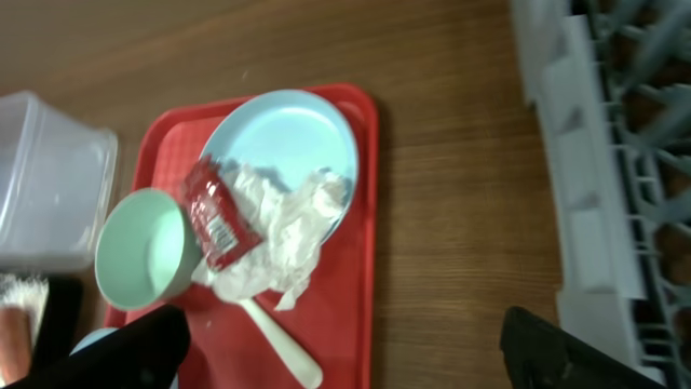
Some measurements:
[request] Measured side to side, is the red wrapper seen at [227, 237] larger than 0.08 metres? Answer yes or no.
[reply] no
